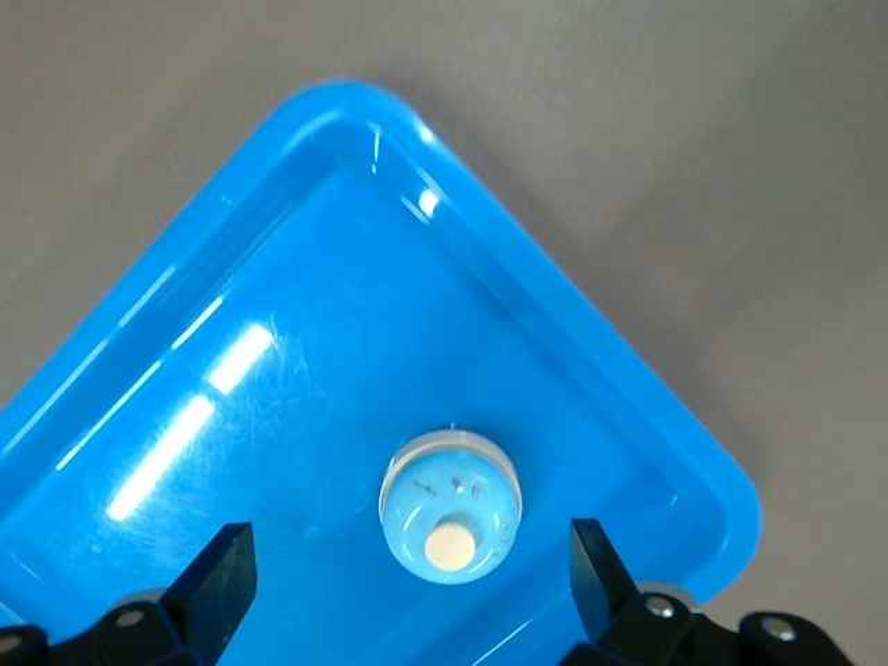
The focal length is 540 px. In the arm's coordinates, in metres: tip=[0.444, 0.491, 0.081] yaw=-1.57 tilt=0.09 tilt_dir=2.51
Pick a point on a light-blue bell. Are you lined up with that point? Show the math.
Light-blue bell: at (451, 507)
Spot straight below the gripper: (428, 445)
Error right in the picture ≈ 0.010 m
Error up in the picture ≈ -0.019 m
Picture right, in the arm's axes = (cos(yaw), sin(yaw)) = (cos(-1.57), sin(-1.57)) = (0.001, -1.000)
Picture up, in the arm's axes = (-sin(yaw), cos(yaw)) = (1.000, 0.001)
Move = error right × picture right + error up × picture up = 0.010 × (0.001, -1.000) + (-0.019) × (1.000, 0.001) = (-0.019, -0.010) m
Target = tip + move = (0.444, 0.491) + (-0.019, -0.010) = (0.425, 0.481) m
Length of the move = √((-0.019)² + (-0.010)²) = 0.021 m
Lined up (within 0.02 m)? 0.021 ≥ 0.02, so no
